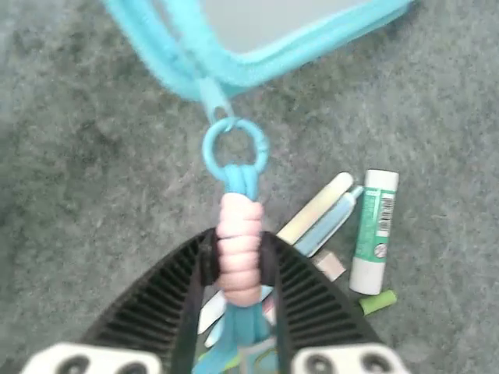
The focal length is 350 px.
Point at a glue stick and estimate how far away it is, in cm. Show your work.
Pixel: (374, 229)
Opposite edges: (364, 293), (383, 170)
Size in pixels = sqrt((383 - 364)^2 + (293 - 170)^2) = 124 px
Physical size: about 8.3 cm
Distance from the camera = focal length * physical size / size in pixels = 350 * 8.3 / 124 = 23.4 cm
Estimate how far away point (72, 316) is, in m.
0.219
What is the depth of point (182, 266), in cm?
11.3
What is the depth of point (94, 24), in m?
0.216
